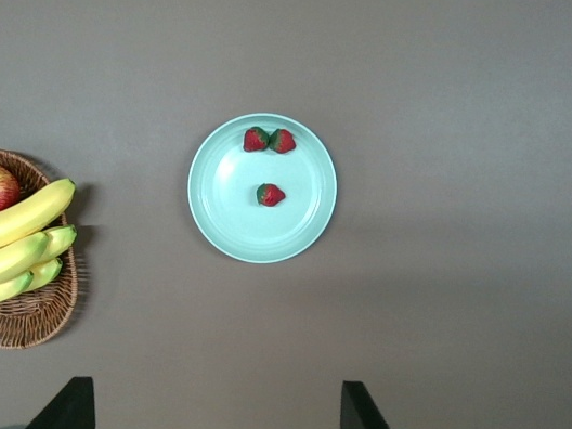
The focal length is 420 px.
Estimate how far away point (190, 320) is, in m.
0.617
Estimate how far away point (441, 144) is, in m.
0.575
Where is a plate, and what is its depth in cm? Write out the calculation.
Position in the image: (220, 197)
Edge pixels: (187, 187), (337, 187)
Size in pixels = 337 - 187 = 150 px
Physical size ≈ 20.0 cm
Distance from the camera = focal length * physical size / size in pixels = 420 * 20.0 / 150 = 56.0 cm
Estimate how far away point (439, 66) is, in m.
0.558
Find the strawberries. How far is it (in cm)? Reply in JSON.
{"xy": [256, 140], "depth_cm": 54.2}
